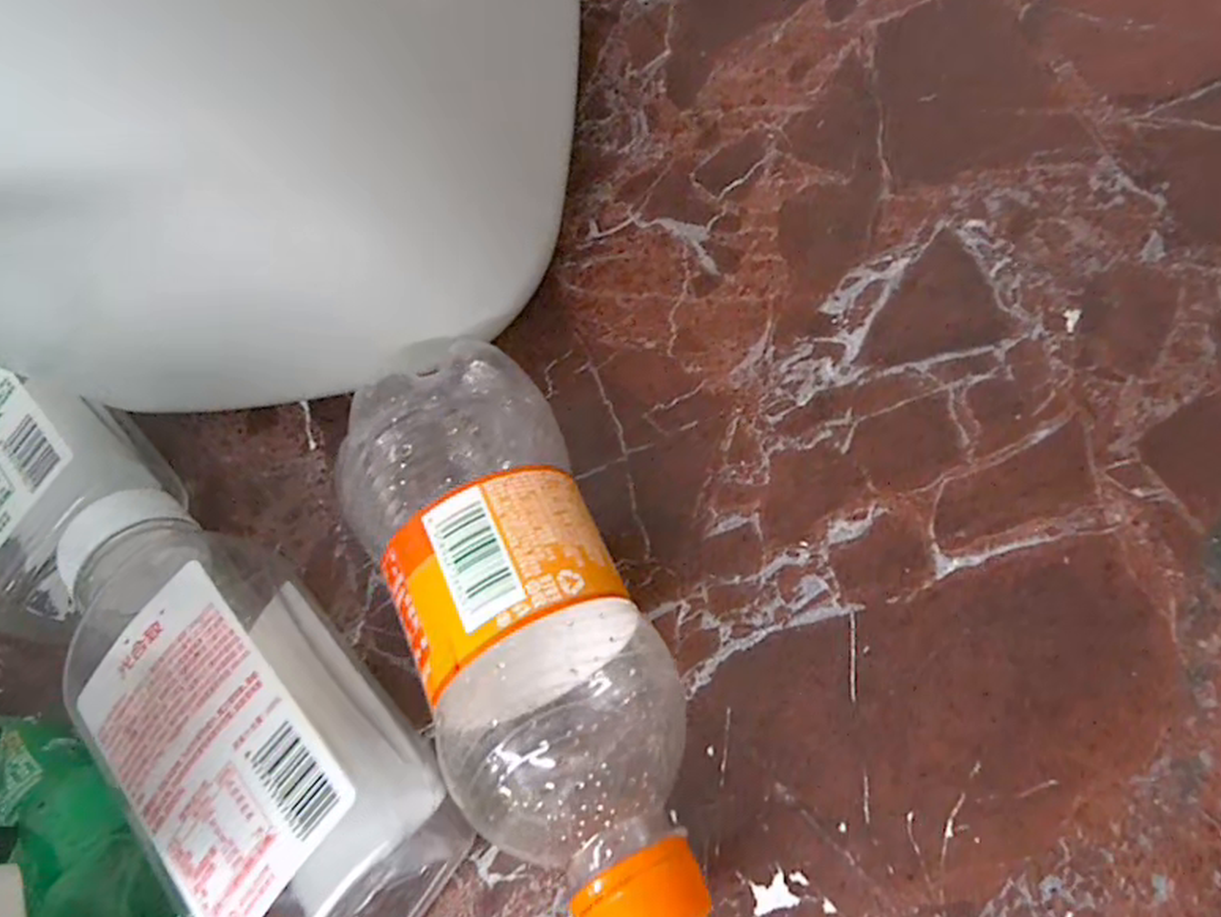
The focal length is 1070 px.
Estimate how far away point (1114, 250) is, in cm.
30.3
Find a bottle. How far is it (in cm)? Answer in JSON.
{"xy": [548, 669], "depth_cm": 25.6}
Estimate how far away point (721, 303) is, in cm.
33.7
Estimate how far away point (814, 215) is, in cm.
33.7
